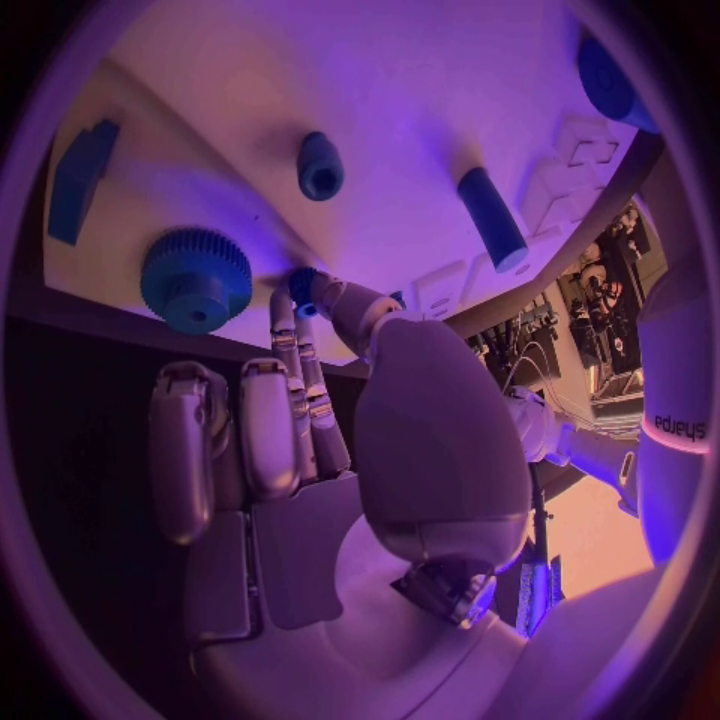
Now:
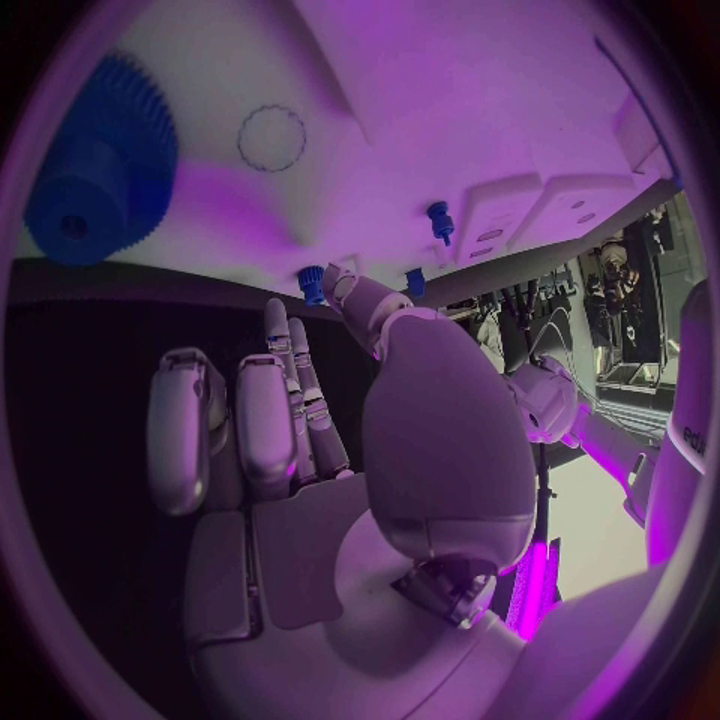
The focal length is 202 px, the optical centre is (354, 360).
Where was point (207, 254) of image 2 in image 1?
[244, 331]
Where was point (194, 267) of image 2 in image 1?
[233, 338]
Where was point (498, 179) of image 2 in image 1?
[434, 269]
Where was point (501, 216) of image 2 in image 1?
[444, 290]
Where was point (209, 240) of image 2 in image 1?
[248, 323]
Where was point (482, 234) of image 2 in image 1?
[433, 304]
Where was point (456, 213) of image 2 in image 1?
[410, 294]
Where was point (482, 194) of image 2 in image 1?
[423, 282]
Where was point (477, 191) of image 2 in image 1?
[420, 280]
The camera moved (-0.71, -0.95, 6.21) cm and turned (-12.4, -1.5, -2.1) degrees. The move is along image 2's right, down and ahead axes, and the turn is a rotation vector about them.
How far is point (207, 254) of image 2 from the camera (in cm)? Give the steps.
Match in image 1: (244, 331)
Lens distortion: too large to triangulate
Depth ≈ 8.8 cm
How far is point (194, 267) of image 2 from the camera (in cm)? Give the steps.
Match in image 1: (233, 338)
Lens distortion: too large to triangulate
Depth ≈ 9.2 cm
